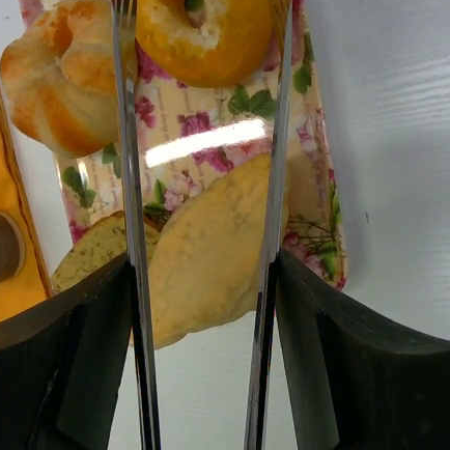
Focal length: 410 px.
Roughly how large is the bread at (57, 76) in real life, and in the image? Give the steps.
True size ≈ 10.6 cm
Edge pixels: (53, 9), (63, 156)
Size in pixels = √((63 - 53)² + (156 - 9)²) = 147 px
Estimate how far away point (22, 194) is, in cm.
36.2
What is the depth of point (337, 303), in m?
0.09
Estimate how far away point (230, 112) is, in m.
0.27
